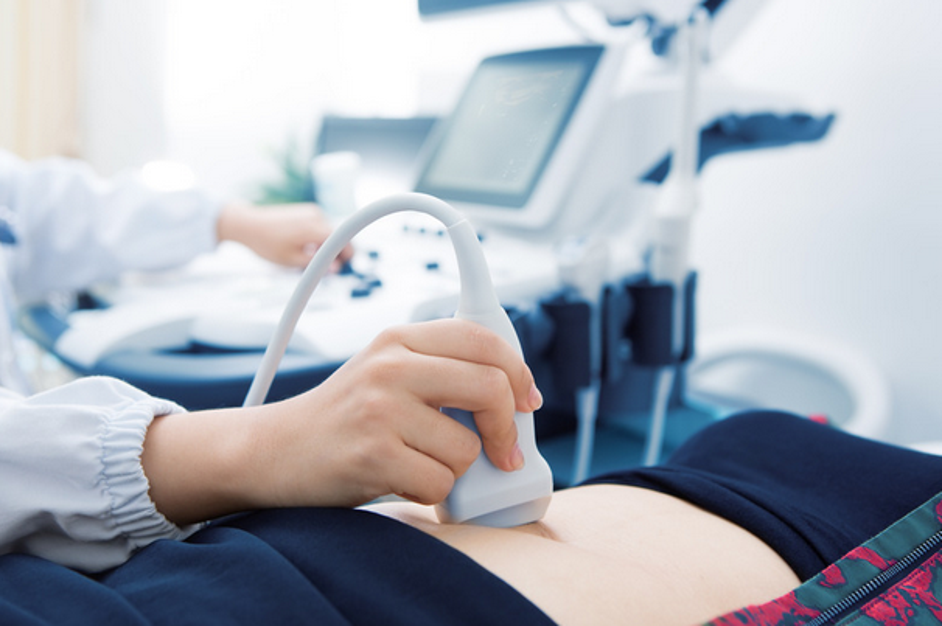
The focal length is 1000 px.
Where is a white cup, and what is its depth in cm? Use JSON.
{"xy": [336, 182], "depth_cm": 116.2}
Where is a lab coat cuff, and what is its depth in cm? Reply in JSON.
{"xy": [134, 477], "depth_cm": 47.8}
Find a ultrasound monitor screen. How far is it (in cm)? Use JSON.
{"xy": [507, 126], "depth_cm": 94.2}
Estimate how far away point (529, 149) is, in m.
0.91
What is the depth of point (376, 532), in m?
0.45
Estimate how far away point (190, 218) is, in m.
0.99
